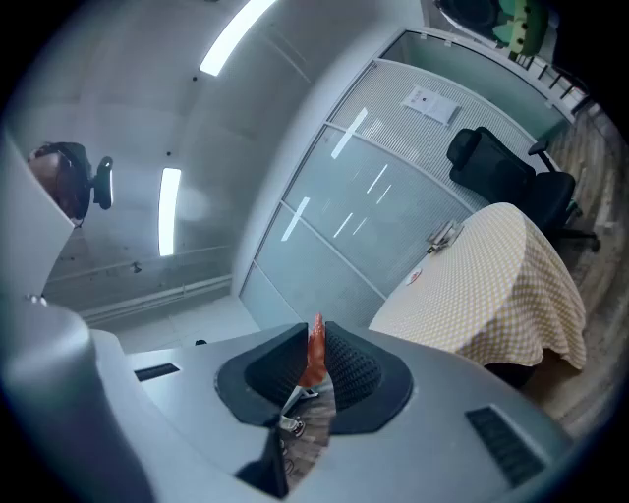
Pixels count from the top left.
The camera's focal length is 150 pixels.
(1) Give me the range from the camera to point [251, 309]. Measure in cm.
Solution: Its depth is about 262 centimetres.
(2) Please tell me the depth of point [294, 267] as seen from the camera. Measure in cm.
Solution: About 189 centimetres.
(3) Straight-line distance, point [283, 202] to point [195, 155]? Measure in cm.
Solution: approx 157 centimetres
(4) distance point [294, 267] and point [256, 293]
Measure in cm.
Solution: My estimate is 108 centimetres.
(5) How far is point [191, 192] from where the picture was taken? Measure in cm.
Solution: I'd estimate 187 centimetres.
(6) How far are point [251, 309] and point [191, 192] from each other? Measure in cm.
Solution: Somewhere around 233 centimetres.
